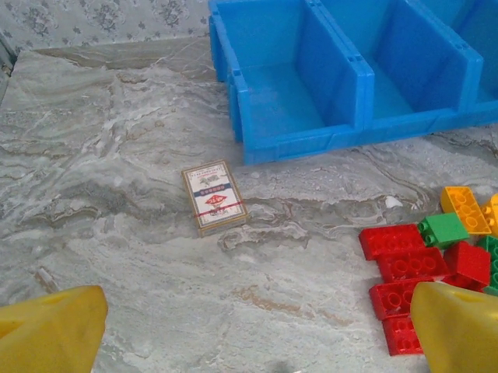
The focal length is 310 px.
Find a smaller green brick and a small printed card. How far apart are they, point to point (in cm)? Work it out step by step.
Smaller green brick: at (443, 229), depth ≈ 33.4 cm
Small printed card: at (219, 206), depth ≈ 35.6 cm
Difference across the image ≈ 25.1 cm
Depth difference = 35.6 - 33.4 = 2.2 cm
Straight-line distance = √(difference across the image² + depth difference²) = √(25.1² + 2.2²) = 25.2 cm
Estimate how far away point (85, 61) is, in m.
0.53
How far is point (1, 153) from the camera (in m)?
0.41
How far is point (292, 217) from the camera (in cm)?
37.2
